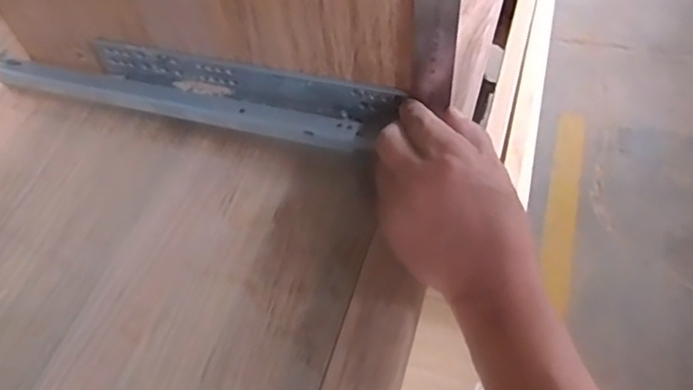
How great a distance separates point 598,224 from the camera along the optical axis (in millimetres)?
1612

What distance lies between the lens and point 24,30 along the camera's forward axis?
20.39 inches

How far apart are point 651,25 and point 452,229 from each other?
79.43 inches

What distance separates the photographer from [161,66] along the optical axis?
1.624ft

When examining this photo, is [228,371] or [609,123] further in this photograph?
[609,123]

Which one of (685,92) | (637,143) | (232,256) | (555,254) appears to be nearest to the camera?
(232,256)

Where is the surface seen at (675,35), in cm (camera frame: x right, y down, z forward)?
(111.6, -54.1, 202.3)

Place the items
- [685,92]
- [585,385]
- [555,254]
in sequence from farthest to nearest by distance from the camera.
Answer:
[685,92] → [555,254] → [585,385]

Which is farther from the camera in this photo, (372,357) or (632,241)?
(632,241)

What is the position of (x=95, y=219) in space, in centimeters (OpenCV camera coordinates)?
(-19.3, 1.9, 45.4)

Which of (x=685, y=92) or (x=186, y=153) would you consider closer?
(x=186, y=153)

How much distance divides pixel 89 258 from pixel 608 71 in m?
1.851

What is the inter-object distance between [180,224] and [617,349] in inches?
49.12

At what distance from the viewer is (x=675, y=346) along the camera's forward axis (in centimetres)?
139.9

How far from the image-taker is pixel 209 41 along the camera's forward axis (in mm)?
455

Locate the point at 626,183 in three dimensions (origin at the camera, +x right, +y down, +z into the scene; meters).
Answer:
(0.786, -0.032, 1.676)

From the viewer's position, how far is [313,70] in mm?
444

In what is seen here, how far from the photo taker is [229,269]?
420 mm

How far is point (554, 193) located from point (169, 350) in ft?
4.751

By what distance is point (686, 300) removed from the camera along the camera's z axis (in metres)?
1.475

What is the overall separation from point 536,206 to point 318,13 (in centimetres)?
133.8

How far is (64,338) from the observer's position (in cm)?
40.1

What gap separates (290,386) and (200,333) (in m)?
0.074
